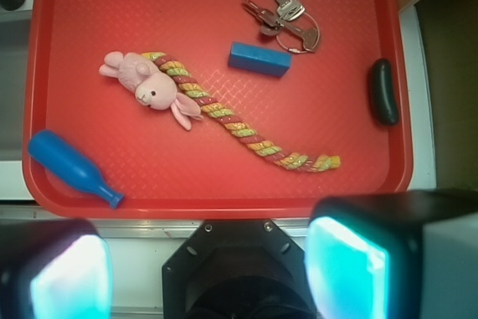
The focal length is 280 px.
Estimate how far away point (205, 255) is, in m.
0.261
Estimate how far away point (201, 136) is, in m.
0.288
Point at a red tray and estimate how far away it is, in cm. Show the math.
Position in the image: (206, 203)
Edges: (27, 81), (405, 81)
Apparent size = 405 - 27 = 378 px
Actual size: about 40.2 cm
Depth = focal length * actual size / apparent size = 280 * 40.2 / 378 = 29.8 cm
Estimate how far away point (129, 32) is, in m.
0.298
